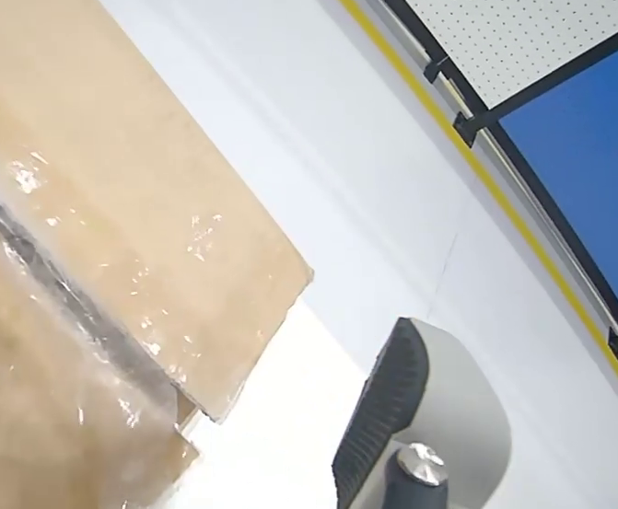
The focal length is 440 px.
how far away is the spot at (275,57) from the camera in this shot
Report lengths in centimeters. 159.6 centimeters
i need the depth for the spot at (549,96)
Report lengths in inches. 84.8 inches
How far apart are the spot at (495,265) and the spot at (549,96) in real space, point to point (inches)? 28.8 inches
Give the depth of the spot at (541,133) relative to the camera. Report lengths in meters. 2.262 meters
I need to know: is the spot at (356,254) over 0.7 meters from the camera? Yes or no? Yes
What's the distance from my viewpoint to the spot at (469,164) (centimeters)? 223.1 centimeters
